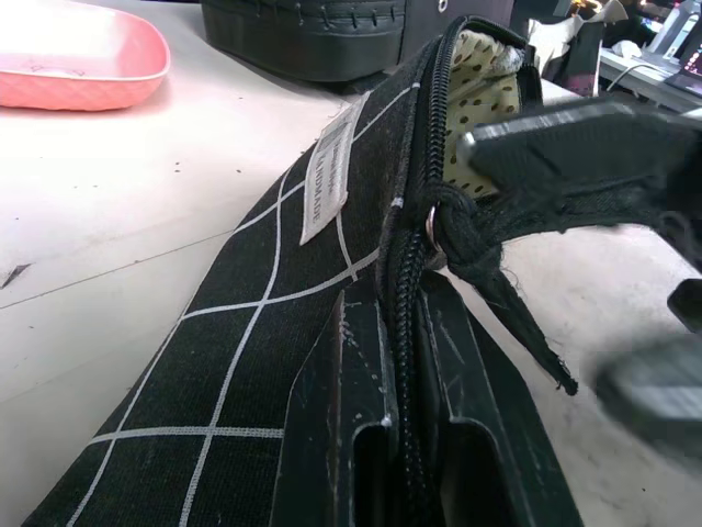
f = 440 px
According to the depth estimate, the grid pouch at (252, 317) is 13 cm from the camera.
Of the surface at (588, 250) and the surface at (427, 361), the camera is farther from the surface at (588, 250).
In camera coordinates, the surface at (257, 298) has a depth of 14 cm.
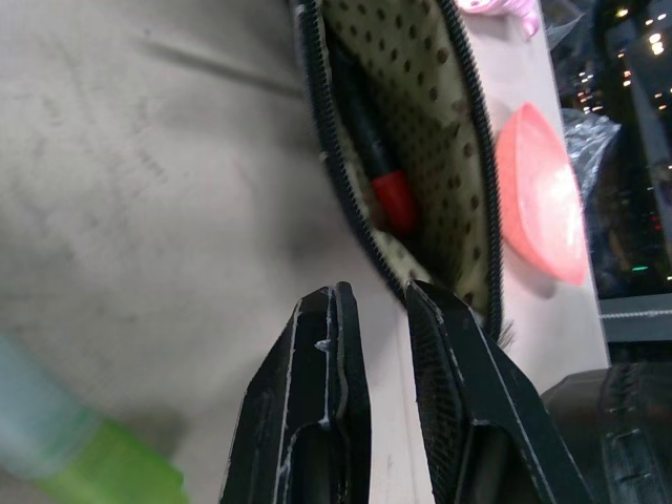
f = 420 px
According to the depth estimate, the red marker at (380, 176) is 18 cm from the camera.
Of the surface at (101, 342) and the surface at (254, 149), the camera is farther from the surface at (254, 149).
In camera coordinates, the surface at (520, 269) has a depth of 34 cm.
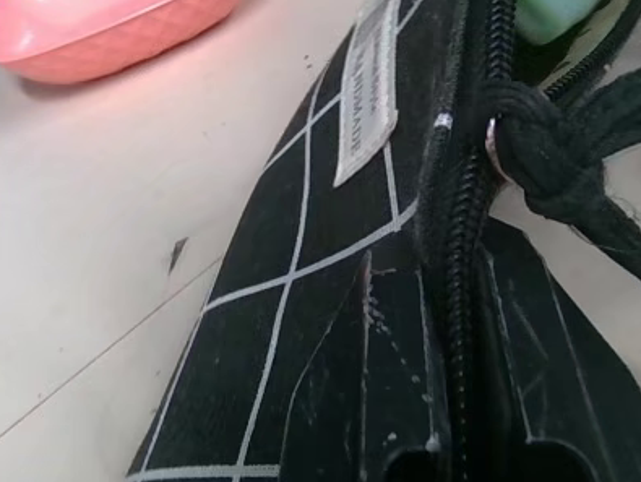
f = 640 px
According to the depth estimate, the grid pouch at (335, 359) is 7 cm from the camera.
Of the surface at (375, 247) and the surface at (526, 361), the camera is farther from the surface at (375, 247).
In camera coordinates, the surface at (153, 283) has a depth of 21 cm.
